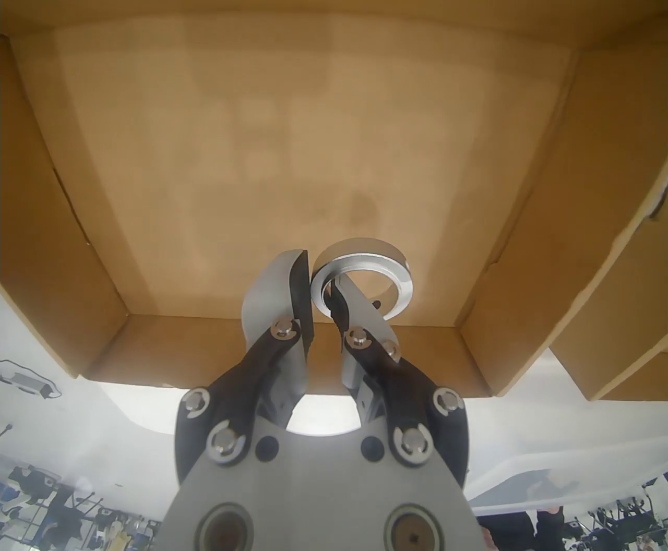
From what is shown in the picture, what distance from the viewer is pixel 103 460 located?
7.761 feet

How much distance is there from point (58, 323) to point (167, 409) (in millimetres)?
227

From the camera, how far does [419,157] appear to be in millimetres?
145

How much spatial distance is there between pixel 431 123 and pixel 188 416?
6.69 inches

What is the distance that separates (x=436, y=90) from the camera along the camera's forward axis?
0.125 meters

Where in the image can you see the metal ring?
(365,273)

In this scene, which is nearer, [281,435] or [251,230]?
[281,435]

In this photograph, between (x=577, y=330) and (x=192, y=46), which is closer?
(x=192, y=46)

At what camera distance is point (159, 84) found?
125mm

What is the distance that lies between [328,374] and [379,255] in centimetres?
11.2

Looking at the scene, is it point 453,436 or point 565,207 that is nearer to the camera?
point 453,436

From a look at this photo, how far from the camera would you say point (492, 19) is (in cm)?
10.1

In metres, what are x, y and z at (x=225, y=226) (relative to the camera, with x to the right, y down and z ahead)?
(-0.069, -0.034, 0.173)

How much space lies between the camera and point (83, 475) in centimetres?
262.3

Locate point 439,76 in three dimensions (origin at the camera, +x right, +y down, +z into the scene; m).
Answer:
(0.059, -0.102, 0.122)

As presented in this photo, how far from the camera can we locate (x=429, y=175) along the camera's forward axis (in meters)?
0.150

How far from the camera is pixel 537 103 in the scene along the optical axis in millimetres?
124

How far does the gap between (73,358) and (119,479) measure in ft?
13.017
